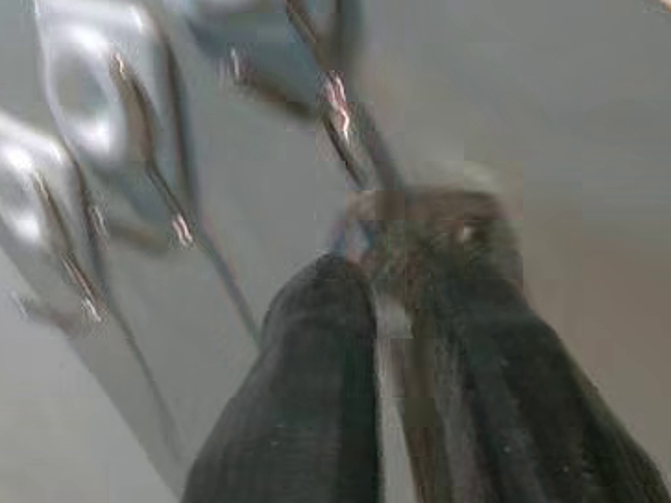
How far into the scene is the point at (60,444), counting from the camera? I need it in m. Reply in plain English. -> The point at (60,444) is at a depth of 0.326 metres.
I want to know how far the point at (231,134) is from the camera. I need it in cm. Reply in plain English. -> The point at (231,134) appears at a camera distance of 14.8 centimetres.
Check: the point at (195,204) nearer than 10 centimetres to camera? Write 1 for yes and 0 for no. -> 0
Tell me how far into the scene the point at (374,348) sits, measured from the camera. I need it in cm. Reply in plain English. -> The camera is separated from the point at (374,348) by 7.6 centimetres.
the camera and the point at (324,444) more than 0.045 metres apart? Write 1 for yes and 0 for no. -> 1
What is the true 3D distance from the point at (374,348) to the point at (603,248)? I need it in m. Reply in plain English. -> Taking depth into account, the point at (374,348) and the point at (603,248) are 0.047 metres apart.
